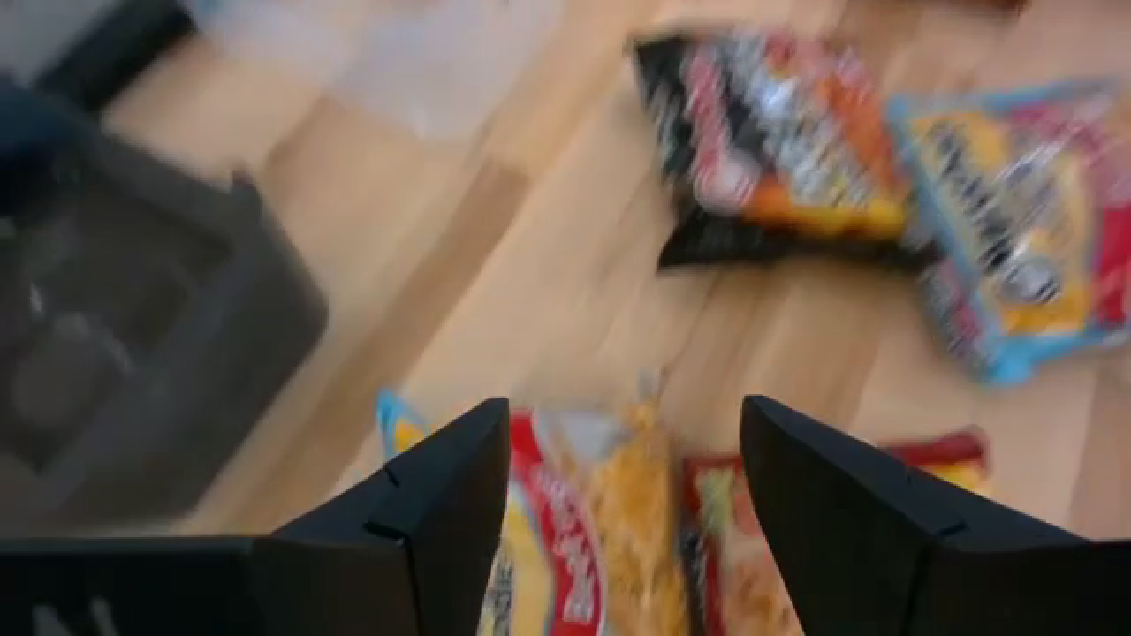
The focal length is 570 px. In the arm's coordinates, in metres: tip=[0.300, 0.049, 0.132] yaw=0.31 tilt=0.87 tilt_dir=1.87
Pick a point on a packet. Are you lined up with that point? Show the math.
Packet: at (1015, 156)
Spot straight below the gripper: (597, 521)
Gap right in the image ~ 0.184 m
Gap up in the image ~ 0.147 m
Image right, in the arm's axes = (cos(yaw), sin(yaw)) = (cos(0.31), sin(0.31)) = (0.952, 0.305)
Image up, in the arm's axes = (-sin(yaw), cos(yaw)) = (-0.305, 0.952)
Move = gap right * image right + gap up * image up = 0.184 * (0.952, 0.305) + 0.147 * (-0.305, 0.952) = (0.130, 0.196) m
Goal = tip + move = (0.300, 0.049) + (0.130, 0.196) = (0.430, 0.245) m
Distance to move = sqrt(0.130**2 + 0.196**2) = 0.235 m
Lined up (within 0.02 m)? 0.235 >= 0.02, so no
